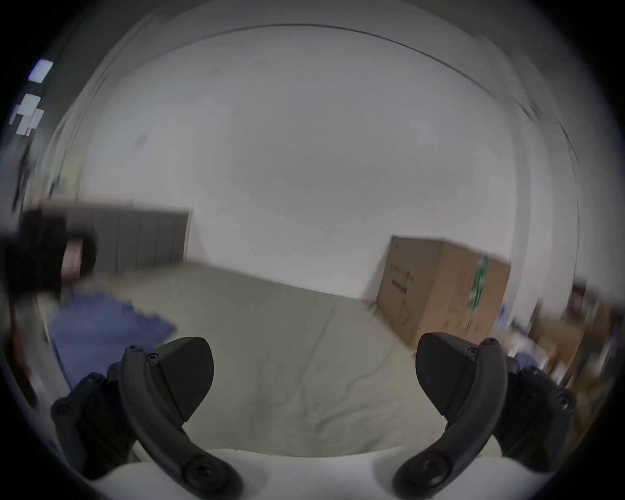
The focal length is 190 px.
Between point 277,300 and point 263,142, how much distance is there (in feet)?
3.632

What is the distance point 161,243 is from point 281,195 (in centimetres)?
89.4

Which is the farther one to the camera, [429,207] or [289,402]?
[429,207]

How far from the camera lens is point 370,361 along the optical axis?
552 millimetres

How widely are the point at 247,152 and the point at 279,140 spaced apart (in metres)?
0.254

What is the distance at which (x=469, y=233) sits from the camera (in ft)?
3.752

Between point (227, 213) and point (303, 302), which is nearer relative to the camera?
point (303, 302)

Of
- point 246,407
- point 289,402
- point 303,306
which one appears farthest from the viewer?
point 303,306

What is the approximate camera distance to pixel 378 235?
120.5 cm

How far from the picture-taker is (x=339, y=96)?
1.122 meters

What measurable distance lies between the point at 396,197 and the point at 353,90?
95.7cm

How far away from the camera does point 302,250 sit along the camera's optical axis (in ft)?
4.081

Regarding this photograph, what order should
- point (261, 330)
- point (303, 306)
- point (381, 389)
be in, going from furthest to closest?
1. point (303, 306)
2. point (261, 330)
3. point (381, 389)

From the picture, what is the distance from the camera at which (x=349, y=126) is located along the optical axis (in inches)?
45.03

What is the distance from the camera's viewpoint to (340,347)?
62.7 cm

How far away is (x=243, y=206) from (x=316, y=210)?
0.523m

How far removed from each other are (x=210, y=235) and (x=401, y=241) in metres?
1.329

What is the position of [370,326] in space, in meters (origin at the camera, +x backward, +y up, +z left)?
(-0.839, -0.378, -0.290)

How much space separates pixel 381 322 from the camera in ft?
2.987

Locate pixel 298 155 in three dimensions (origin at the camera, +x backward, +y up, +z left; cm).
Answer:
(-118.9, 66.3, 9.7)

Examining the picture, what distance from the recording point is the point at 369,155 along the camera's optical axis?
1.156m

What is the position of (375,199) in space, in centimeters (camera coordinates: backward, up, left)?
(-118.3, 34.8, -43.2)

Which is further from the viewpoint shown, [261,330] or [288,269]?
[288,269]
